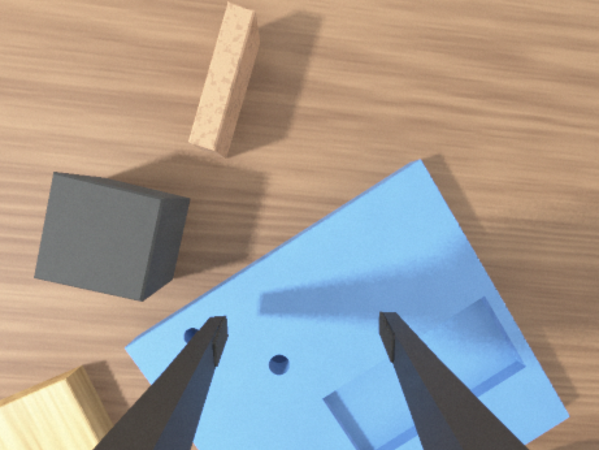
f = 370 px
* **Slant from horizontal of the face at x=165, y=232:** 90°
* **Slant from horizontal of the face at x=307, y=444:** 0°
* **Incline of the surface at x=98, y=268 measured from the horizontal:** 0°
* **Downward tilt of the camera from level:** 85°
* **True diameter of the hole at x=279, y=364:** 1.0 cm
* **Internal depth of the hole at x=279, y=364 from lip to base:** 1.3 cm
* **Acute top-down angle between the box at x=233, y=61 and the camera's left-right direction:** 73°
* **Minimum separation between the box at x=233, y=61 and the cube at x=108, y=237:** 2.3 cm
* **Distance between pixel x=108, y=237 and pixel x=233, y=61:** 8.3 cm
